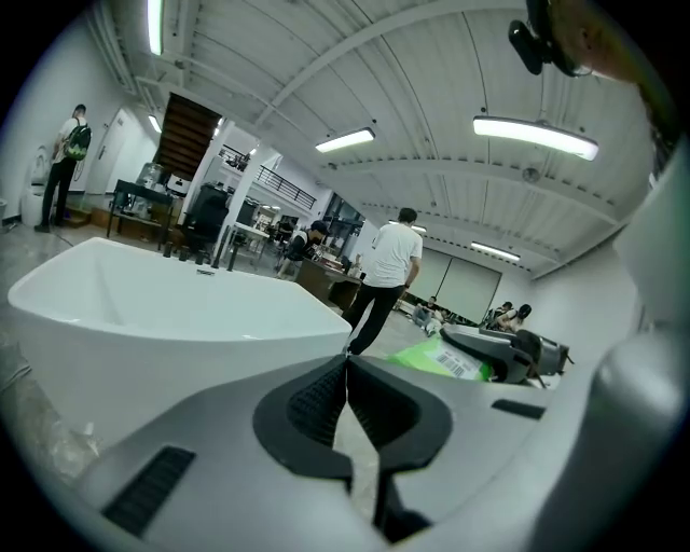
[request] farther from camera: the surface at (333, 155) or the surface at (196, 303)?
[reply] The surface at (333, 155).
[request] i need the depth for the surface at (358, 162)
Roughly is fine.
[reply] ~300 cm.
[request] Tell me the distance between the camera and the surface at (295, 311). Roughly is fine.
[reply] ~87 cm.
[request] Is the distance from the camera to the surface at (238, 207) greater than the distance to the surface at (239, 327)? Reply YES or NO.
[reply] YES.
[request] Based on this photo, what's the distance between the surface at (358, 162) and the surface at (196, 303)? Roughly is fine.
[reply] ~363 cm.
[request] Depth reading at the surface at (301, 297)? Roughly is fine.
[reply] ~114 cm.
